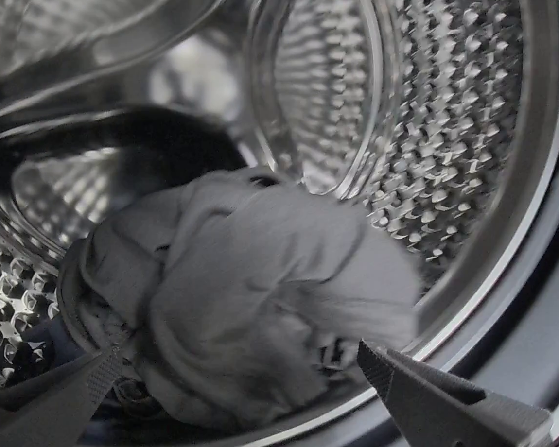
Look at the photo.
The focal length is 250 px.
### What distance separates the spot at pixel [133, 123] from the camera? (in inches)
about 7.2 in

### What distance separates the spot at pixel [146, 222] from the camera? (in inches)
about 4.0 in

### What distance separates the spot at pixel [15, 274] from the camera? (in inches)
about 6.0 in

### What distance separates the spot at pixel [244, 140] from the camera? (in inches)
about 8.8 in

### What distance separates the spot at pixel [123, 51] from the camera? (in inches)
about 5.8 in

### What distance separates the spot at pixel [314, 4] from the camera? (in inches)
about 8.3 in

